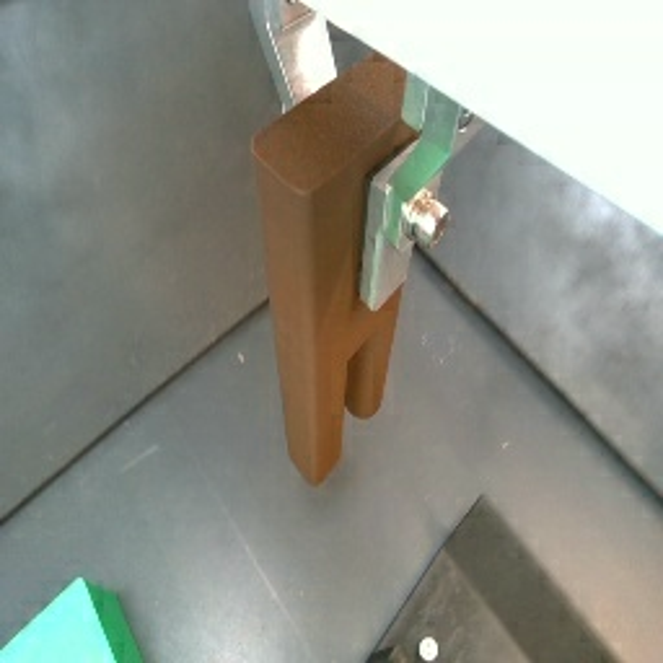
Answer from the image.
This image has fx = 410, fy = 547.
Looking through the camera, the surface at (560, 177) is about 336 millimeters away.
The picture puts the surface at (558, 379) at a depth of 337 millimeters.
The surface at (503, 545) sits 260 millimeters from the camera.
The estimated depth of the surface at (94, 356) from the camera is 289 millimeters.
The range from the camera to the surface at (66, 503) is 282 millimeters.
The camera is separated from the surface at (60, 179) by 267 millimeters.
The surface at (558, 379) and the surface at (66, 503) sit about 386 millimeters from each other.
